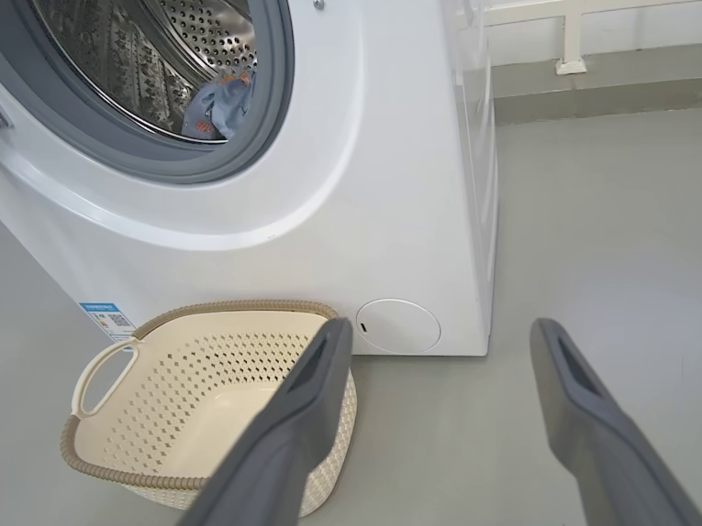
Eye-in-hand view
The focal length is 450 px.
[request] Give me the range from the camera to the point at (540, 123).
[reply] 1.032 metres
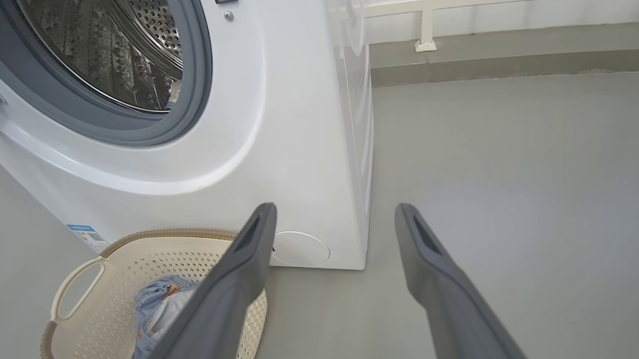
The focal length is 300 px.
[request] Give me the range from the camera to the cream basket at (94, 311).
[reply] 0.460 metres
